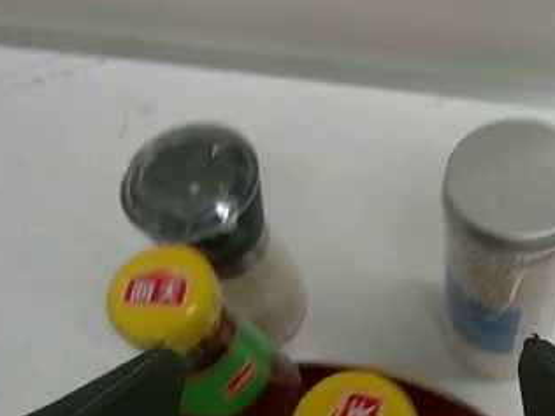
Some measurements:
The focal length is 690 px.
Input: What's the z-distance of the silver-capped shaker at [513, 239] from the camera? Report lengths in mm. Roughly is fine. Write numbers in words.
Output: Two hundred forty-five millimetres.
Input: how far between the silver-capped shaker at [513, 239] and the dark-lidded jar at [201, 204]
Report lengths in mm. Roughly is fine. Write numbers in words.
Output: One hundred thirty-three millimetres.
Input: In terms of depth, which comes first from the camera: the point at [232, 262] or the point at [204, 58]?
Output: The point at [232, 262].
